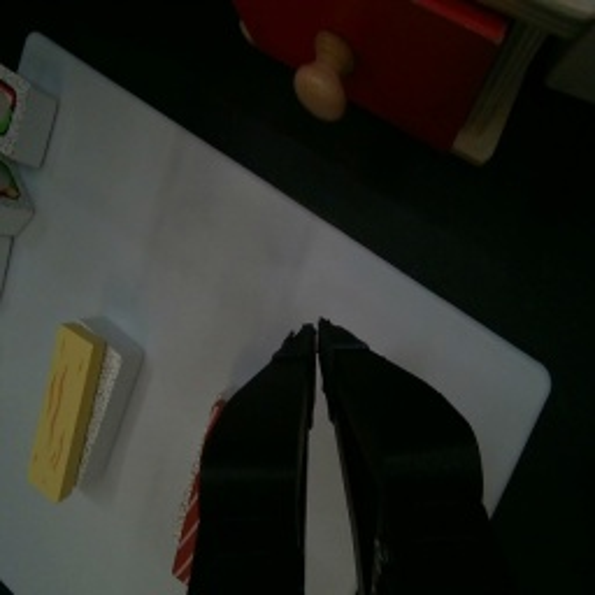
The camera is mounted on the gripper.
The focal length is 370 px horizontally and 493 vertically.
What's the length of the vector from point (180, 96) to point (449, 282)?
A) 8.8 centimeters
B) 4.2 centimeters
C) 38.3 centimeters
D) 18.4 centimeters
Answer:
D) 18.4 centimeters
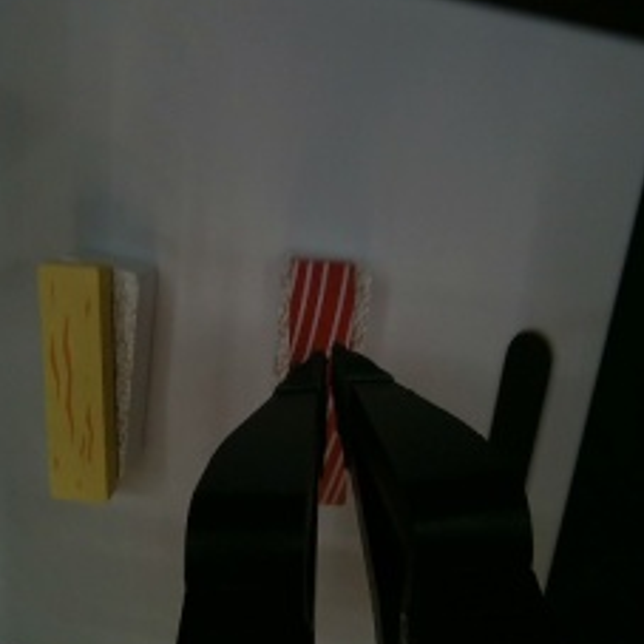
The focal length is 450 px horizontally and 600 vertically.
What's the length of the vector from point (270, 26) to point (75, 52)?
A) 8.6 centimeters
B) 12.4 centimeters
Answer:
A) 8.6 centimeters
